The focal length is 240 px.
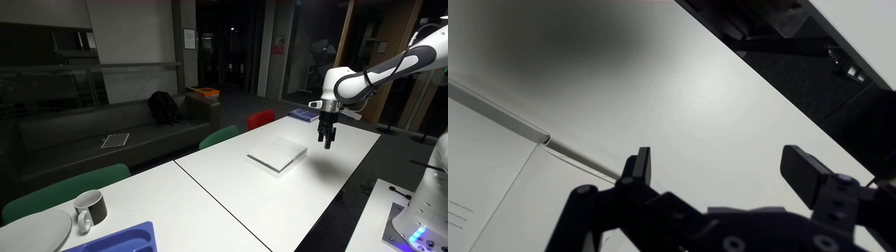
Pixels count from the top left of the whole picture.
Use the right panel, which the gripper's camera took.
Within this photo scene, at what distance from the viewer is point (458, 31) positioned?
318 mm

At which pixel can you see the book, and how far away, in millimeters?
(549,185), 368 millimeters

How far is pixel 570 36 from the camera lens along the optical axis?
336 mm

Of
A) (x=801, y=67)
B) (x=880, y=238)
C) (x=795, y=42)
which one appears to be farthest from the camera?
(x=801, y=67)

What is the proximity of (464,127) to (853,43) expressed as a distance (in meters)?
0.590

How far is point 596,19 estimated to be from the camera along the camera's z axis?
1.090 feet

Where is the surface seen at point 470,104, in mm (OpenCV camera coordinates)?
(-278, -30, 336)

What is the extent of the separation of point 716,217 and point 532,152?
0.349 metres

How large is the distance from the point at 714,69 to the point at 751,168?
7.67 inches

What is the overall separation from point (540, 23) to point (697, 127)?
275 millimetres

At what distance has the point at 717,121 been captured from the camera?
0.401 metres

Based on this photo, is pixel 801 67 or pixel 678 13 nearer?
pixel 678 13

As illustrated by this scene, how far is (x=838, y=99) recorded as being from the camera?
50.79 inches

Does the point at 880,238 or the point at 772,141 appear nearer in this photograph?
the point at 880,238

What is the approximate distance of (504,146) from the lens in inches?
14.02

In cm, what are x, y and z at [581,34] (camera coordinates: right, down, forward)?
(-12.1, -12.9, 33.6)

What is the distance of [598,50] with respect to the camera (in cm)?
34.6

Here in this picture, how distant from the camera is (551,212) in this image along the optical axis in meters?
0.384
